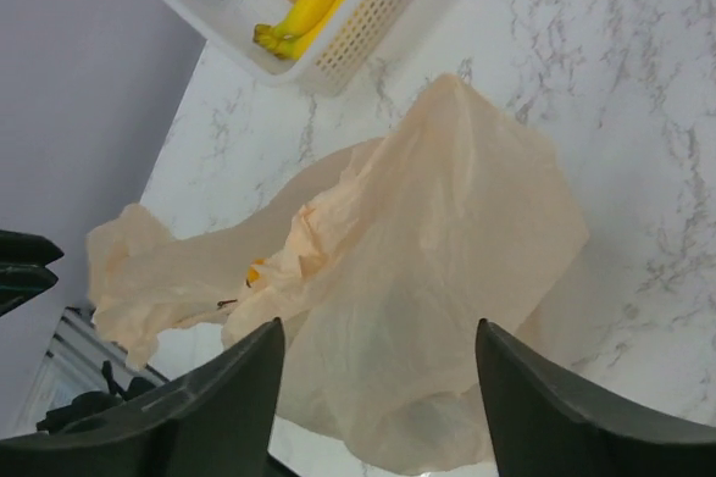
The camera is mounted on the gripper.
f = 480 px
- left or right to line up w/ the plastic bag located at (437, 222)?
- right
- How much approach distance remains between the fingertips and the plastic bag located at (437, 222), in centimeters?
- 6.9 centimeters
